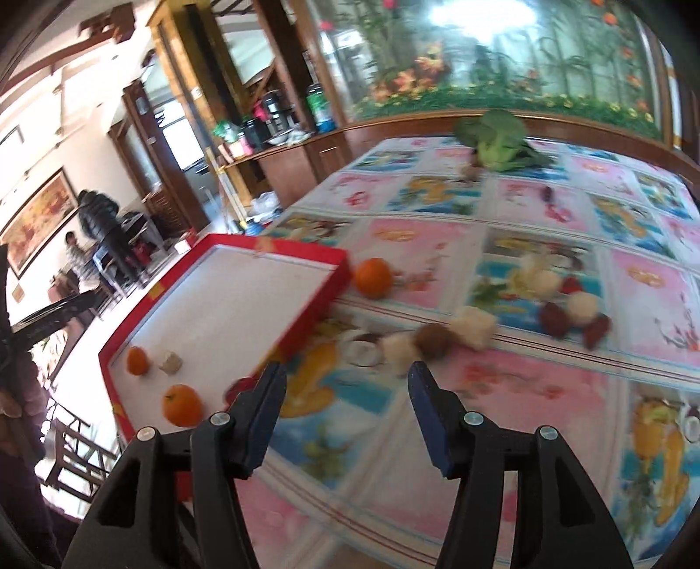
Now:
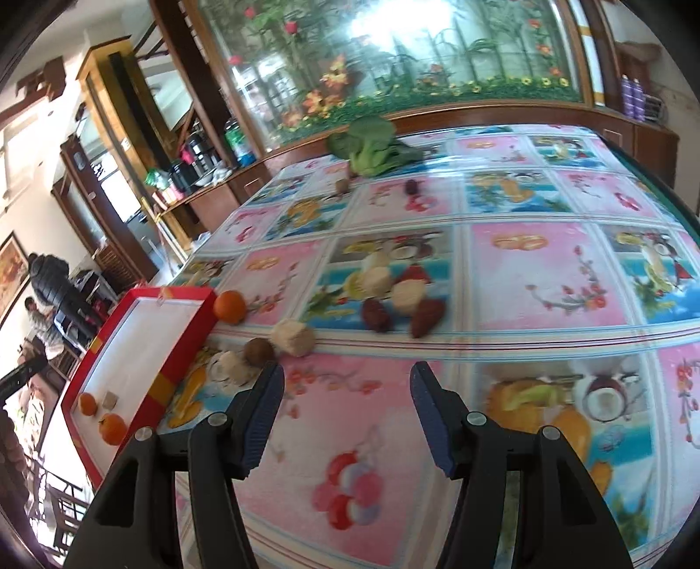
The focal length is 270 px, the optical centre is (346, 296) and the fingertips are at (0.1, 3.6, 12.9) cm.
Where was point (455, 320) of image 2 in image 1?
[611, 338]
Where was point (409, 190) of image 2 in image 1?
[545, 196]
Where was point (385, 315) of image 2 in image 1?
[567, 322]
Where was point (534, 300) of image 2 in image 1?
[659, 334]
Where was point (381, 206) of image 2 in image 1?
[520, 205]
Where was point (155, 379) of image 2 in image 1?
[271, 349]
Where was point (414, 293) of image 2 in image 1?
[590, 306]
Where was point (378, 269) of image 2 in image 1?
[550, 273]
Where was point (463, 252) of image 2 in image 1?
[608, 275]
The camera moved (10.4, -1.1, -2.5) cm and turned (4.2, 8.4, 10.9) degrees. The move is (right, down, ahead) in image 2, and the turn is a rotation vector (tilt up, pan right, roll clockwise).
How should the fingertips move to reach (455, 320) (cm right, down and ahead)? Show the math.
In image 1: (611, 338)
Lens distortion: too large to triangulate
Estimated depth: about 17.4 cm
Right of the camera: about 7.4 cm
Down from the camera: about 1.7 cm
From the fingertips = (right, down, depth) - fingertips = (7.4, 1.7, 17.4) - (0.1, 3.6, 12.9) = (7.3, -1.9, 4.5) cm
Would the fingertips close on that exact spot? no
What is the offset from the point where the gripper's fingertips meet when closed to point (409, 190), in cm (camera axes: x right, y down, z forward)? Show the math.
In image 1: (545, 196)
Lens distortion: too large to triangulate
Estimated depth: about 31.7 cm
Right of the camera: about 7.9 cm
Down from the camera: about -13.4 cm
From the fingertips = (right, down, depth) - fingertips = (7.9, -13.4, 31.7) - (0.1, 3.6, 12.9) = (7.8, -17.0, 18.8) cm
Would the fingertips close on that exact spot? no
